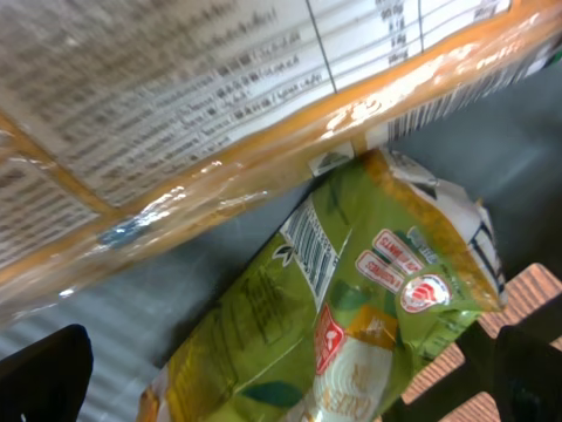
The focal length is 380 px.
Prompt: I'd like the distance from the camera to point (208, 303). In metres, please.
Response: Close to 0.145 m.

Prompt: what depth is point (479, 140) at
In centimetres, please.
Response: Approximately 12.0 cm.

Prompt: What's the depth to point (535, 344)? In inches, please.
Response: Depth: 3.0 in.

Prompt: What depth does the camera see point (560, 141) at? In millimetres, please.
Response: Close to 120 mm.

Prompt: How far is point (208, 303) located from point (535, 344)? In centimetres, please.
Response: About 10.5 cm apart.

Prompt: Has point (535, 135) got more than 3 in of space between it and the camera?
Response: Yes

